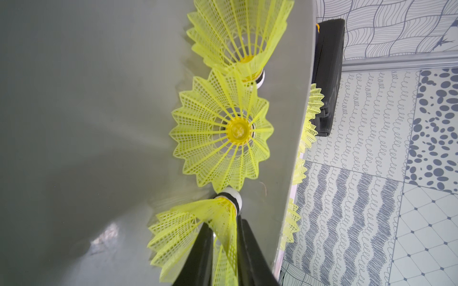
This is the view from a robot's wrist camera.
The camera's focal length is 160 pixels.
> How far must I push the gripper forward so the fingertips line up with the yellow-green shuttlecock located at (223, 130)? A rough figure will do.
5 centimetres
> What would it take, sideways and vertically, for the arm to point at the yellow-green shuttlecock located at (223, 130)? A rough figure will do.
0 centimetres to the left; 4 centimetres up
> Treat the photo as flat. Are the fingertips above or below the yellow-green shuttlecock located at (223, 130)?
below
